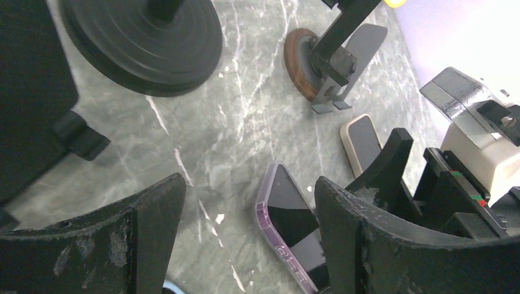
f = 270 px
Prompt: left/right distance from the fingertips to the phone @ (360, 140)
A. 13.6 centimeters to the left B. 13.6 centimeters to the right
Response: B.

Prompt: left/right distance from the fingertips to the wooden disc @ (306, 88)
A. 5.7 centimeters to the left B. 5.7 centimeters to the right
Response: B.

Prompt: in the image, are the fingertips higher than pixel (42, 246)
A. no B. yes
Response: B.

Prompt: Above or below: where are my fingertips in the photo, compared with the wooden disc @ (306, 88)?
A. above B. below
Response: B.

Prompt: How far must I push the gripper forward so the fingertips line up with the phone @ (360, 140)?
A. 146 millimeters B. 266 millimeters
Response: A.

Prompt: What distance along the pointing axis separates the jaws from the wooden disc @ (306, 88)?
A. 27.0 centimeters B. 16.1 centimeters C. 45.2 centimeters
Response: B.

